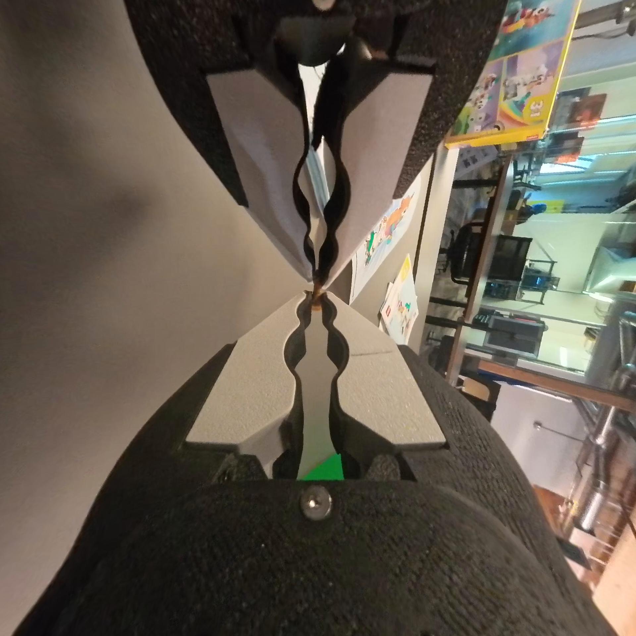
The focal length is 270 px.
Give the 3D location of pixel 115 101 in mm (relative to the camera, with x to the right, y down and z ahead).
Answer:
(-84, -90, 111)

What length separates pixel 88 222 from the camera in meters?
0.113

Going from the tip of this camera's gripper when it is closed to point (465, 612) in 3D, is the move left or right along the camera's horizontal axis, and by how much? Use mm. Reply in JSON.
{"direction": "right", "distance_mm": 21}

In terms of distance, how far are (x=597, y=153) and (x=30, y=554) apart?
24.111ft

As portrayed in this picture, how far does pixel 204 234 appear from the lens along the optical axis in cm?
15.5

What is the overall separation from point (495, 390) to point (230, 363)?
2692 millimetres

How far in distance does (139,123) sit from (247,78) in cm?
8.0

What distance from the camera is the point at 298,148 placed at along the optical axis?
3.44 inches

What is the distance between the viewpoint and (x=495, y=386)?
223.0 centimetres

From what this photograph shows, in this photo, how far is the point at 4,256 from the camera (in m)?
0.096

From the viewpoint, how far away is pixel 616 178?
470.2 centimetres

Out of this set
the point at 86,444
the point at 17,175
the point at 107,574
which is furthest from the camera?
the point at 86,444

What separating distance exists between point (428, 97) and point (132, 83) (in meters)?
0.123

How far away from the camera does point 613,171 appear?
4713 mm

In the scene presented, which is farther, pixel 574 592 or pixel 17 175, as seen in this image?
pixel 17 175

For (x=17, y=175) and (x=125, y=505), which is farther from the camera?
(x=17, y=175)

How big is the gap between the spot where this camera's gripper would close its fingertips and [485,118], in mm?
498

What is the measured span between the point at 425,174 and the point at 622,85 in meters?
6.256

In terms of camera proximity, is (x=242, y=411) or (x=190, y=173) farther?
(x=190, y=173)

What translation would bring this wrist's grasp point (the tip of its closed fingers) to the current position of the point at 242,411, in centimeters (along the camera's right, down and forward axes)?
(-2.0, 3.9, -8.1)

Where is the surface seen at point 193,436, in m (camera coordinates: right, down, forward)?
(-0.031, 0.029, 0.066)

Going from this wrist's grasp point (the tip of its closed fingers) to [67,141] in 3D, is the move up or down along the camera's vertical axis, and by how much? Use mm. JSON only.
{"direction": "up", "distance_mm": 54}

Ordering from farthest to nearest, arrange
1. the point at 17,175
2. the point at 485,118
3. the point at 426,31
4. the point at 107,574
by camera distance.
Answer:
the point at 485,118 > the point at 17,175 > the point at 426,31 > the point at 107,574

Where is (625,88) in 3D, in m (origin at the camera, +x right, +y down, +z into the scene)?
(4.469, -3.329, 3.873)

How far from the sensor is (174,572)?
42 millimetres

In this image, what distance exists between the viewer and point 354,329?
0.343 feet

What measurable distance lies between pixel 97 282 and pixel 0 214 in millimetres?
35
